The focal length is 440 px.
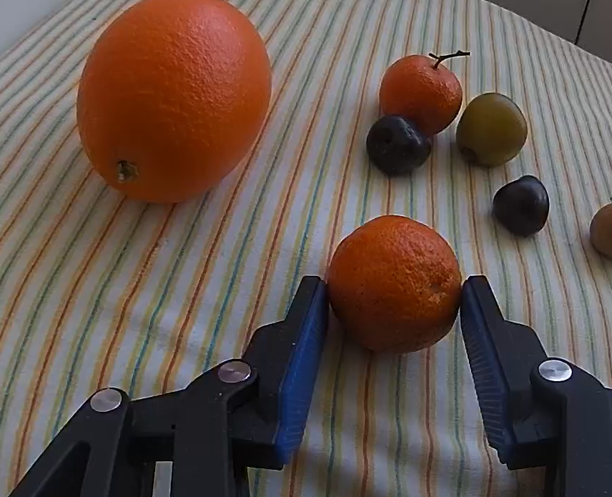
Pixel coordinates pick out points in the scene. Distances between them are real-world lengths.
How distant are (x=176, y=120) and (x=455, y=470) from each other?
4.86 inches

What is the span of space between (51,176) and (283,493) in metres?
0.128

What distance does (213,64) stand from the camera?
0.114 m

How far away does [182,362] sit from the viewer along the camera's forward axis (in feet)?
0.388

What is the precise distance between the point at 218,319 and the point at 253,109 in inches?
2.54

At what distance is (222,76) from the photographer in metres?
0.117

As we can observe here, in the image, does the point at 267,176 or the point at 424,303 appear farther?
the point at 267,176

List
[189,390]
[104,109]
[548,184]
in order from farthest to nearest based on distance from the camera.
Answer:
[548,184]
[104,109]
[189,390]

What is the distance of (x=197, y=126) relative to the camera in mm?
116

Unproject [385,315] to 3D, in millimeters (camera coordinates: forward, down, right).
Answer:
(110, 17, 20)

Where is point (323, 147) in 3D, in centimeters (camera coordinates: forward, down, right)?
(17.4, -4.0, 0.7)

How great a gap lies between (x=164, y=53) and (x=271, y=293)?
76 millimetres

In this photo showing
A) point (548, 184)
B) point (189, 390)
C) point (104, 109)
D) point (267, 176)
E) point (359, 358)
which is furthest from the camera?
point (548, 184)

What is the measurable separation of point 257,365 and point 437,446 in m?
0.061

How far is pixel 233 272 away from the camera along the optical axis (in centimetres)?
13.7

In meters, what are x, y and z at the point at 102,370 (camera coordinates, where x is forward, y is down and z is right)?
(0.112, 0.036, -0.058)

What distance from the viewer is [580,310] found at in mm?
145

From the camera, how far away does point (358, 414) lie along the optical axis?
0.118m

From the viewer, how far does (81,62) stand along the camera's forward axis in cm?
17.8

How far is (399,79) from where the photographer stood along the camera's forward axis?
0.172 metres

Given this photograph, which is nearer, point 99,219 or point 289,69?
point 99,219

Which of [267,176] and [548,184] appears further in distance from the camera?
[548,184]

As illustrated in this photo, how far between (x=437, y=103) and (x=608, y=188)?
0.368 ft
